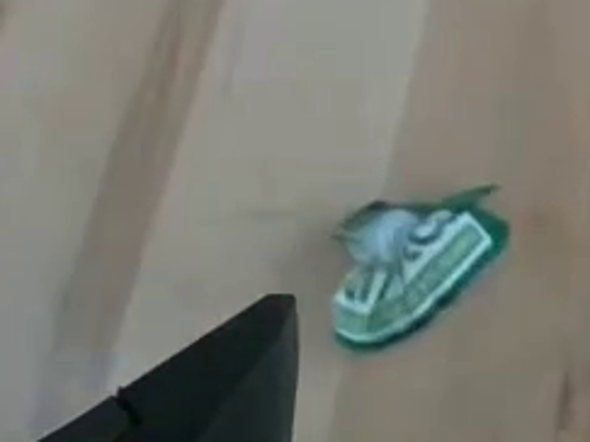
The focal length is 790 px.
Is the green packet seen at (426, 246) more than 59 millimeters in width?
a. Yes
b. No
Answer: b.
